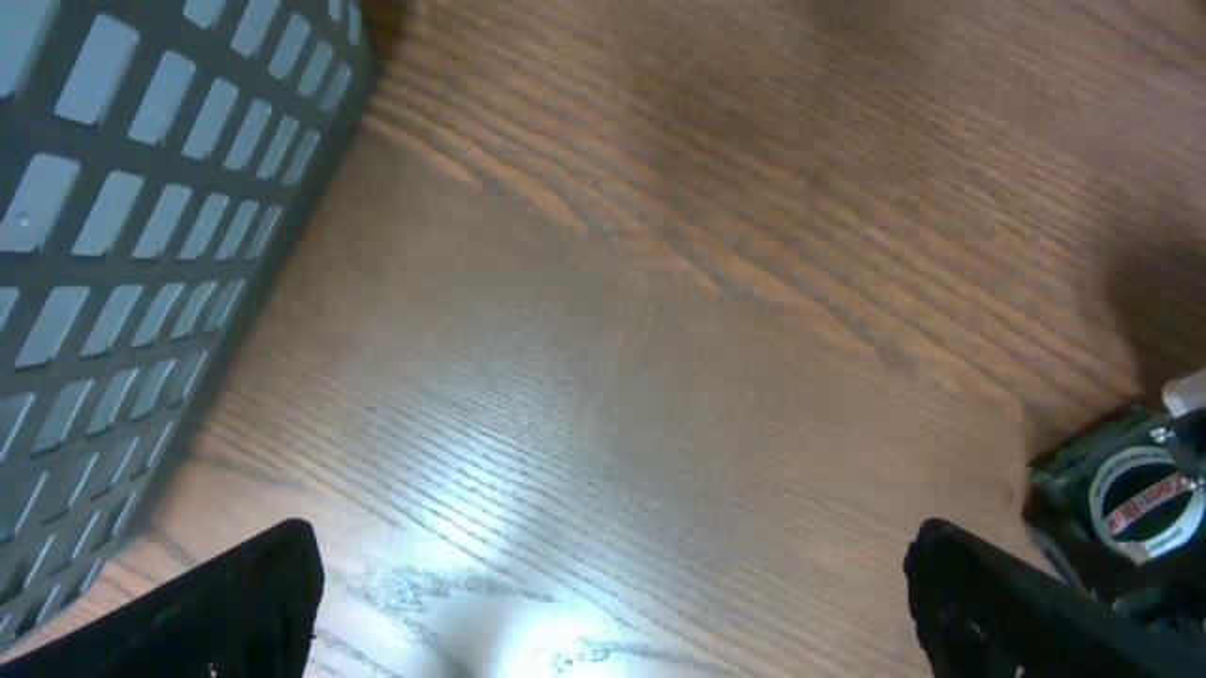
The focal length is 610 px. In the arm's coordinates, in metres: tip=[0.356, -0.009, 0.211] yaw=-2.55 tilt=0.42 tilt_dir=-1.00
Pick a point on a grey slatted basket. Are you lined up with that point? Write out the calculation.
Grey slatted basket: at (181, 102)
Spot straight below the gripper: (601, 391)
Error right in the picture ≈ -0.123 m
Error up in the picture ≈ 0.100 m
Picture right, in the arm's axes = (cos(yaw), sin(yaw)) = (cos(-2.55), sin(-2.55)) = (-0.830, -0.558)
Picture up, in the arm's axes = (-sin(yaw), cos(yaw)) = (0.558, -0.830)
Move = error right × picture right + error up × picture up = -0.123 × (-0.830, -0.558) + 0.100 × (0.558, -0.830) = (0.158, -0.014) m
Goal = tip + move = (0.356, -0.009) + (0.158, -0.014) = (0.514, -0.023) m
Distance to move = √(0.158² + (-0.014)²) = 0.159 m
Lined up (within 0.02 m)? 0.159 ≥ 0.02, so no
